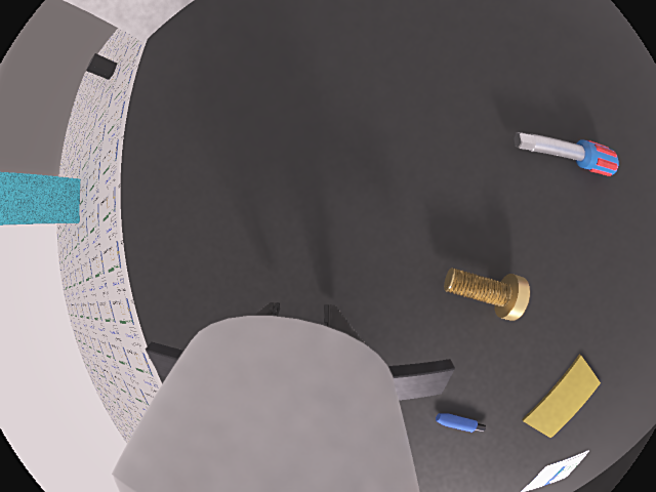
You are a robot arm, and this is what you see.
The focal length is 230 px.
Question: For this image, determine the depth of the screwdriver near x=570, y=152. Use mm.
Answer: In camera coordinates, the screwdriver near x=570, y=152 has a depth of 72 mm.

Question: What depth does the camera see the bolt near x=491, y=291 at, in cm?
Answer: The bolt near x=491, y=291 sits 8.9 cm from the camera.

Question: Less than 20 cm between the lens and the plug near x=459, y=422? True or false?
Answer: true

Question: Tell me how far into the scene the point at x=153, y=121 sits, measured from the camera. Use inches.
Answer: Looking through the camera, the point at x=153, y=121 is about 6.4 in away.

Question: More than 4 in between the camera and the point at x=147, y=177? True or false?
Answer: true

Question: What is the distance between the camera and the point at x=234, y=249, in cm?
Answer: The point at x=234, y=249 has a depth from the camera of 14.0 cm.

